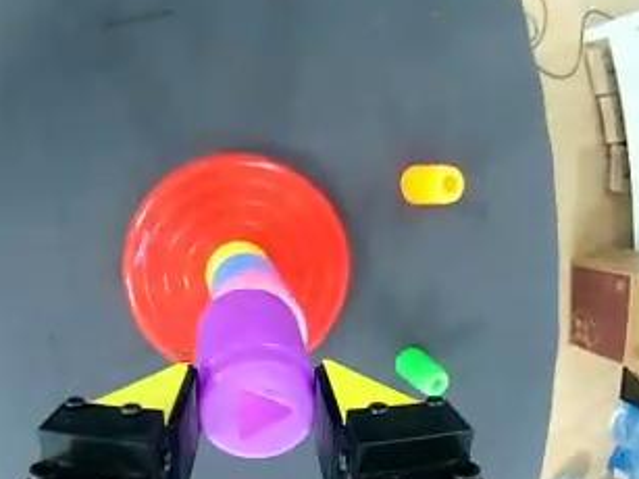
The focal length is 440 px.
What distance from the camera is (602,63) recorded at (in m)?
1.305

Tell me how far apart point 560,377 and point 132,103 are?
170.8 cm

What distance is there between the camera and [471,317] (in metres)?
0.397

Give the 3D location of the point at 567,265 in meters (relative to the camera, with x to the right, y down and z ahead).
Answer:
(0.880, 0.104, 1.383)

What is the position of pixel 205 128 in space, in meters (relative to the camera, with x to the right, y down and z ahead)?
(-0.086, -0.084, 0.318)

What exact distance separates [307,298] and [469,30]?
0.932 feet

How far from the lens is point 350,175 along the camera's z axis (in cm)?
35.1

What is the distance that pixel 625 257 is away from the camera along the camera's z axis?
1.259 meters

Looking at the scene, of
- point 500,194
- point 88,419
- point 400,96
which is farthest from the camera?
point 500,194

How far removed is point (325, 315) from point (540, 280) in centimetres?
23.7

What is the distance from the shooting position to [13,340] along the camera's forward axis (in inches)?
11.69

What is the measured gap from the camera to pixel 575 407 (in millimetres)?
1508

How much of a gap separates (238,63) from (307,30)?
6.4 centimetres

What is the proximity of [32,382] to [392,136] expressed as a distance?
0.373 metres

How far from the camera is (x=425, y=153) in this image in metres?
0.365

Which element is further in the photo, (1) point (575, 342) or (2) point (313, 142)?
(1) point (575, 342)

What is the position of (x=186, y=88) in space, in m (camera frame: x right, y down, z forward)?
(-0.100, -0.115, 0.310)

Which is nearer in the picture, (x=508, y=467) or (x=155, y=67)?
(x=155, y=67)

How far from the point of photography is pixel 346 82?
1.118 ft

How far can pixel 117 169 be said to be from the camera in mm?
304

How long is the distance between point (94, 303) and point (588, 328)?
1568 mm

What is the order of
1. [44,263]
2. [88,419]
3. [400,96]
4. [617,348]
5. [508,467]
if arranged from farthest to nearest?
[617,348], [508,467], [400,96], [44,263], [88,419]

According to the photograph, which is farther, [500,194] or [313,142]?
[500,194]
